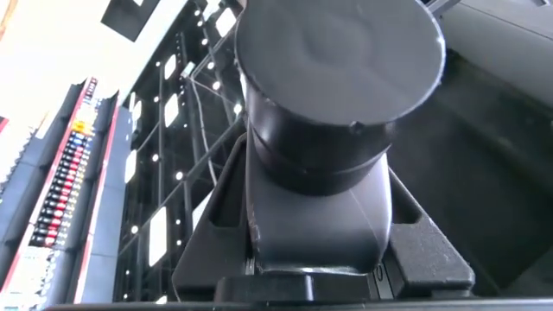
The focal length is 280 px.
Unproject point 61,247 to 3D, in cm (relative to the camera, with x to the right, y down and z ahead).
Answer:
(-213.8, 94.1, 283.6)

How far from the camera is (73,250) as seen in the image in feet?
9.594

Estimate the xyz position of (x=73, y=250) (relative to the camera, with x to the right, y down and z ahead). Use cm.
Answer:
(-208.3, 99.5, 291.7)

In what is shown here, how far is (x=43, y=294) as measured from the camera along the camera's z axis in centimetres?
258.6

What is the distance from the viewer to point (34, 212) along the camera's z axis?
2.740 meters

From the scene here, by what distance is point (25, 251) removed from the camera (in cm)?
258.3

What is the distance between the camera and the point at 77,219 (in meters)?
3.055

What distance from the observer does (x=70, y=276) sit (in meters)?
2.821

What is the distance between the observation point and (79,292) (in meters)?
2.735

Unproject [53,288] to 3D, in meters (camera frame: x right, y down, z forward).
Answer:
(-2.082, 1.272, 2.655)

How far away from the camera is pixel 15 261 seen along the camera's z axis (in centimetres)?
249.8

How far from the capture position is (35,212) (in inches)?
108.50
